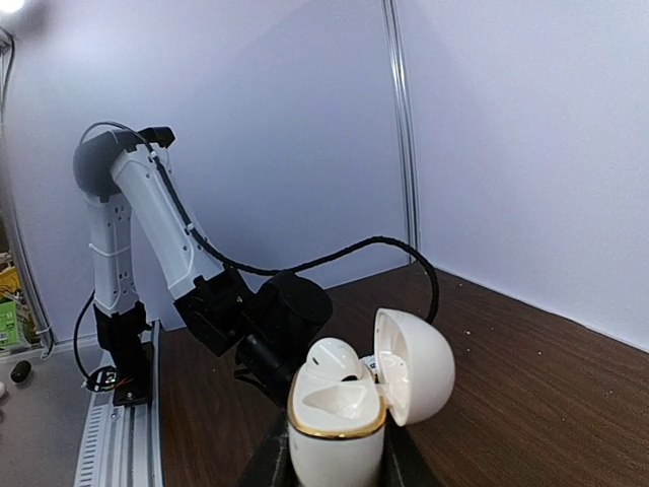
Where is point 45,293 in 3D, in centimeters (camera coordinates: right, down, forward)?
(-65.0, 12.0, 59.3)

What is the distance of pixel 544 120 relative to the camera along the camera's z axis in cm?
53.7

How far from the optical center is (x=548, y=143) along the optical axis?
54.3 centimetres

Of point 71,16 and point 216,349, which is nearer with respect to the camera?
point 216,349

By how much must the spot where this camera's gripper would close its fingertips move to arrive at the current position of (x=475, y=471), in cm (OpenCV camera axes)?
(15.7, 19.6, 20.2)

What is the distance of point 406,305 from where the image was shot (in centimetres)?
70.4

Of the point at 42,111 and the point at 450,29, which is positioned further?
the point at 450,29

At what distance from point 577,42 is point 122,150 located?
0.72 metres

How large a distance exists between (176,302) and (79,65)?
0.61 meters

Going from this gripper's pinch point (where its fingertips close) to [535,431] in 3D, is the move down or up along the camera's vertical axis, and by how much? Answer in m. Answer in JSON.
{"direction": "down", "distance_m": 0.177}

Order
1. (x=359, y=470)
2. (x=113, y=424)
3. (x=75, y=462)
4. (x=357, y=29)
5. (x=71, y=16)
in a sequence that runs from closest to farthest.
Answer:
(x=359, y=470) → (x=75, y=462) → (x=113, y=424) → (x=71, y=16) → (x=357, y=29)

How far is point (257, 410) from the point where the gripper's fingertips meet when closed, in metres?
0.41

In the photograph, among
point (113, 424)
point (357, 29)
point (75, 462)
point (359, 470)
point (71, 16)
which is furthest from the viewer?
point (357, 29)

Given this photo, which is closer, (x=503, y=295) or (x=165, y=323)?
(x=503, y=295)

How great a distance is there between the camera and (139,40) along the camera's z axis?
23.08 inches

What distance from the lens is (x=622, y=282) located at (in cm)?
44.3

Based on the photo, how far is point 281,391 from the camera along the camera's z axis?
0.33 m

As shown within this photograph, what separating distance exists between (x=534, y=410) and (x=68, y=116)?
38.60 inches

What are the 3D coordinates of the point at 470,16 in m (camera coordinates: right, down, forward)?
(0.316, -0.505, 0.615)

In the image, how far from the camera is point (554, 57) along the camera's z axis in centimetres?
47.6

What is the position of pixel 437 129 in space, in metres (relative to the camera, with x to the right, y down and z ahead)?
(0.276, -0.285, 0.817)

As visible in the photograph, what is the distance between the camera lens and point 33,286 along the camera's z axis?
572 millimetres

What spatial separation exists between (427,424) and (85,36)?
95.6cm

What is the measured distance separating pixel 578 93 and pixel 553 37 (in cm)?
11.9

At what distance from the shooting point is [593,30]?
1.269 feet

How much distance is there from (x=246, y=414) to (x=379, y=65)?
2.886 feet

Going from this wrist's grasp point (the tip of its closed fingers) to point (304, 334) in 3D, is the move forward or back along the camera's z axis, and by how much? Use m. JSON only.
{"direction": "forward", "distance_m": 0.230}
